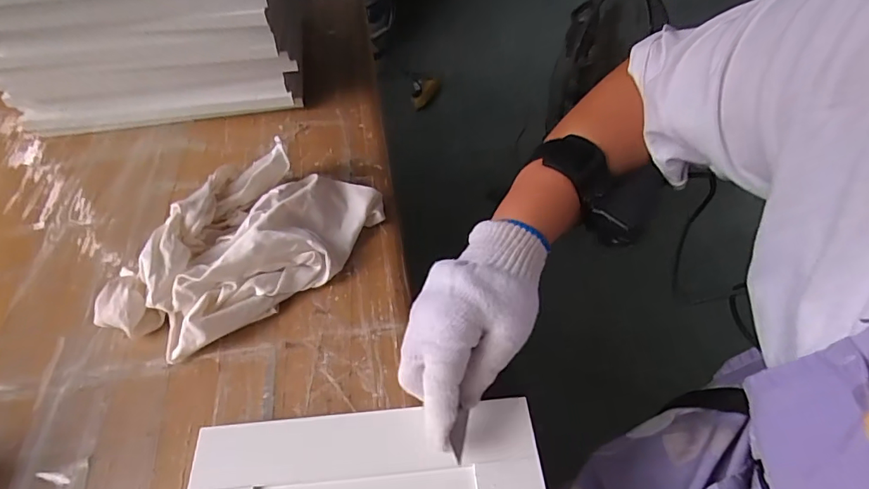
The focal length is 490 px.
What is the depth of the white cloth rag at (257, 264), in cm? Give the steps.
Opposite edges: (93, 320), (380, 195)
Physical span ≈ 25.7 cm
Apparent span = √((380 − 93)² + (320 − 195)²) = 313 px
Distance = focal length × physical span / apparent span = 490 × 25.7 / 313 = 40.2 cm
